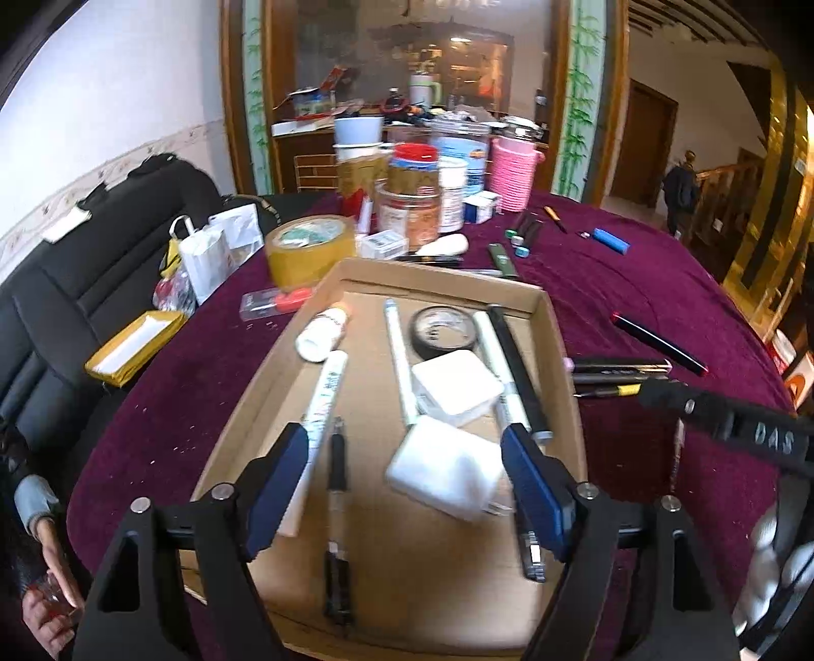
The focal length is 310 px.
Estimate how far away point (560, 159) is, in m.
1.118
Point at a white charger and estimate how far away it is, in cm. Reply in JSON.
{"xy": [447, 473], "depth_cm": 15.8}
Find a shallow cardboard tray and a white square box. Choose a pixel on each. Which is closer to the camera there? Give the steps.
Shallow cardboard tray: pixel (546, 326), depth: about 25.2 cm
White square box: pixel (457, 387), depth: about 20.1 cm
Depths: 20.1 < 25.2
Closer: white square box
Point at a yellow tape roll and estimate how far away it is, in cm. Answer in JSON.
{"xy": [310, 249], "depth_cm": 30.1}
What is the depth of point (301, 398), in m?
0.224
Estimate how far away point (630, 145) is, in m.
3.024
